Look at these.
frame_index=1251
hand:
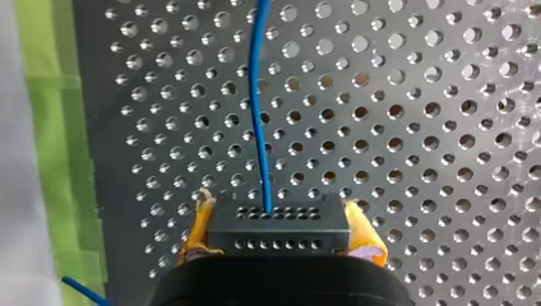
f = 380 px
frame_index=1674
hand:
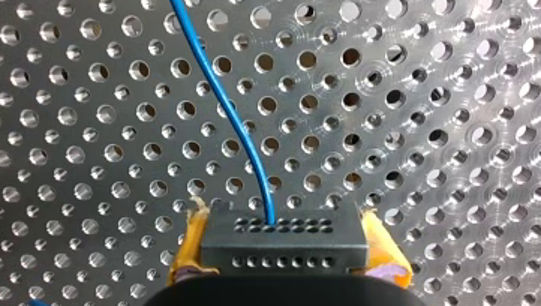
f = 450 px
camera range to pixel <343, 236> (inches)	4.0
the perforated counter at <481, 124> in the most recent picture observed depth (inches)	8.4
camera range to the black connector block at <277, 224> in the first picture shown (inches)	4.8
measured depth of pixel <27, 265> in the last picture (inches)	10.1
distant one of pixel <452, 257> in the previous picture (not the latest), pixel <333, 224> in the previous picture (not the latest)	pixel <452, 257> in the previous picture (not the latest)
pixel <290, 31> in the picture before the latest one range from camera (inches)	8.9
